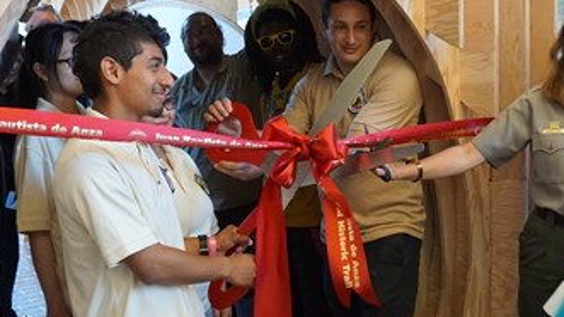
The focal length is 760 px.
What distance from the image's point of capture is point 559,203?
2.36 m

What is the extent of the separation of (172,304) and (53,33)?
1.61 meters

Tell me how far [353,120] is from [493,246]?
0.73 m

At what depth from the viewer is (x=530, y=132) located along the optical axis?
2.51 m

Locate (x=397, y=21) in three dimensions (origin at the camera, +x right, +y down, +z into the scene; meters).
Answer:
(0.44, -0.51, 2.86)

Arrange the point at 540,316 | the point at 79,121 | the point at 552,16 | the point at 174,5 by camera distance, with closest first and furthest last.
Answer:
the point at 79,121 < the point at 540,316 < the point at 552,16 < the point at 174,5

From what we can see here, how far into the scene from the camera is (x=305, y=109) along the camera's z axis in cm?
303

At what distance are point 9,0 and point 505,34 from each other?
5.88ft

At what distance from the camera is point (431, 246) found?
10.4 feet

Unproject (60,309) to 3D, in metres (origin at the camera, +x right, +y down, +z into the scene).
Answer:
(-0.72, 0.49, 2.47)

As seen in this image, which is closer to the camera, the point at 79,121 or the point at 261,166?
the point at 79,121

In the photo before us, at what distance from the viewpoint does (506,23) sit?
9.30ft

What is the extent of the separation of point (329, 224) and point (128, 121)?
33.8 inches

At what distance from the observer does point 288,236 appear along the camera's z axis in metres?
3.47

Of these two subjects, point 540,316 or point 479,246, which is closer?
point 540,316

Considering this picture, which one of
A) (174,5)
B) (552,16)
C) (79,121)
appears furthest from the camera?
(174,5)

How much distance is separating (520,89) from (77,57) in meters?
1.66

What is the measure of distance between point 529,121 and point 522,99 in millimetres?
79

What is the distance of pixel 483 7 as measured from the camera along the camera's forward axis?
2780 millimetres

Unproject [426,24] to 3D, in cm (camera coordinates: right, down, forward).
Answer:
(53, -48, 276)

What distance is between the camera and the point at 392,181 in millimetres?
2739

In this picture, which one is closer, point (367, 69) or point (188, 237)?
point (188, 237)

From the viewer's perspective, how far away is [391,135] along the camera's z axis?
2.67m
